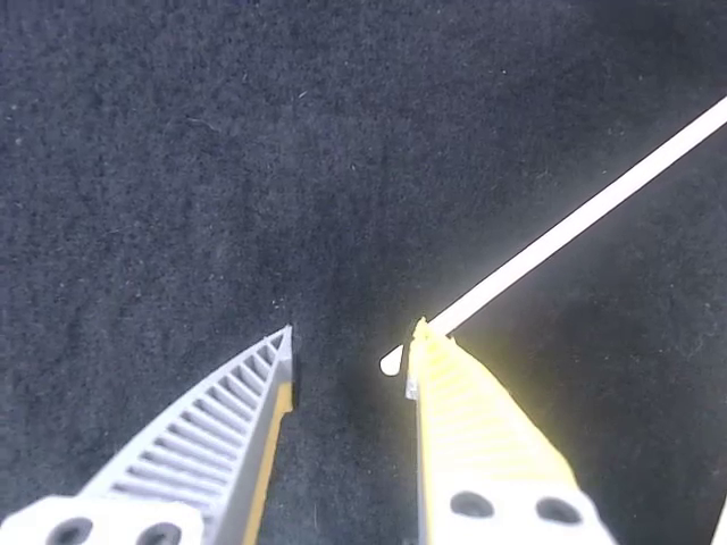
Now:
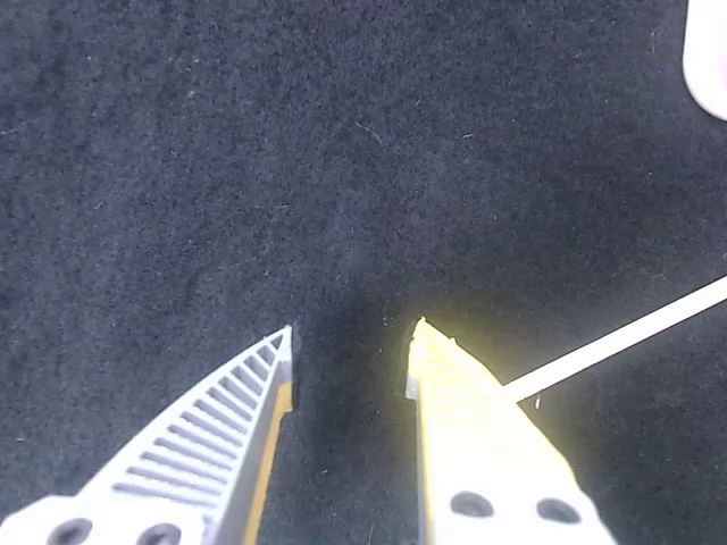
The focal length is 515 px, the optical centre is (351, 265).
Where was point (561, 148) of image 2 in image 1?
[404, 77]
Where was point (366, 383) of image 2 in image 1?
hidden
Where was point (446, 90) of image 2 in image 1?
[270, 56]
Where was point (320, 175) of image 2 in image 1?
[169, 180]
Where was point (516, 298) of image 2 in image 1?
[400, 241]
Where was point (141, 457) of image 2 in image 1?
on the gripper
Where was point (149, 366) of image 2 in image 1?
[56, 416]
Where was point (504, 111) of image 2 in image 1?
[335, 59]
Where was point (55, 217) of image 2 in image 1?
out of view
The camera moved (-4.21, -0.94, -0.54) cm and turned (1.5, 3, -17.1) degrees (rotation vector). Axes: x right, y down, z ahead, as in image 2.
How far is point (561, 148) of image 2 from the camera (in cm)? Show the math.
In image 1: (404, 77)
Lens distortion: small
Without the rotation = (404, 77) rotated by (-1.5, -3, 17.1) degrees = (427, 113)
Parallax in x = 427 - 561 = -134 px
Pixels from centre = 427 - 351 = 76 px
Depth = (focal length · move right - pixels from centre · move ahead) / parallax = (515 · (-4.21) - 76 · (-0.54)) / (-134) = (-2168.15 - (-41.04)) / (-134) = -2127.11 / (-134) = 15.9 cm
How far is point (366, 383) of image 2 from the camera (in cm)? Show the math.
In image 1: hidden, so can't triangulate
Depth ≈ 15.0 cm
